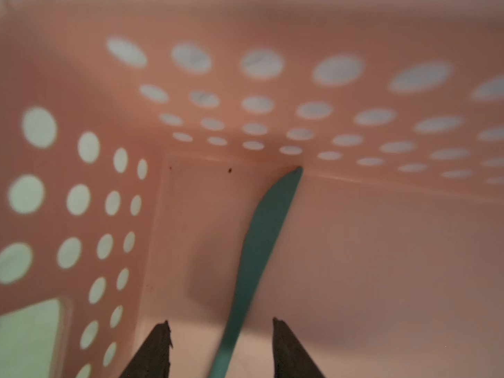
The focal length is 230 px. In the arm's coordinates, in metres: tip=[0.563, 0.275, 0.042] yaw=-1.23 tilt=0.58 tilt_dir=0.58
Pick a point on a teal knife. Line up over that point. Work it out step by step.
Teal knife: pixel (263, 230)
Going straight down, the gripper lands at: (219, 321)
Error right in the picture ≈ 0.021 m
Error up in the picture ≈ 0.038 m
Picture right, in the arm's axes = (cos(yaw), sin(yaw)) = (cos(-1.23), sin(-1.23)) = (0.334, -0.942)
Picture up, in the arm's axes = (-sin(yaw), cos(yaw)) = (0.942, 0.334)
Move = error right × picture right + error up × picture up = 0.021 × (0.334, -0.942) + 0.038 × (0.942, 0.334) = (0.043, -0.007) m
Target = tip + move = (0.563, 0.275) + (0.043, -0.007) = (0.606, 0.268) m
Length of the move = √(0.043² + (-0.007)²) = 0.044 m
Lined up already (within 0.02 m)? 0.044 ≥ 0.02, so no
